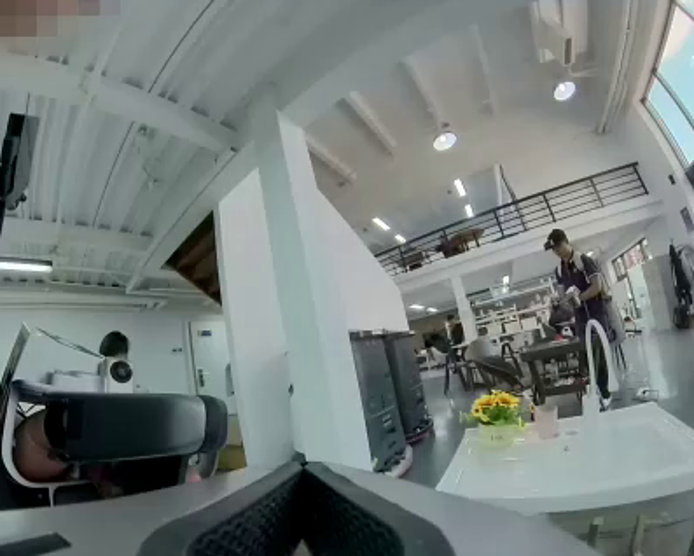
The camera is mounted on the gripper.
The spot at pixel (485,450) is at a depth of 2 ft.
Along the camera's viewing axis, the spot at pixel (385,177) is 25 ft out.
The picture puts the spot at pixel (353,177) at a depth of 25 ft.
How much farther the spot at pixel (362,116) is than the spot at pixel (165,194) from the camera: 12 ft.
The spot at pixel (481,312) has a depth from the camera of 20 ft.
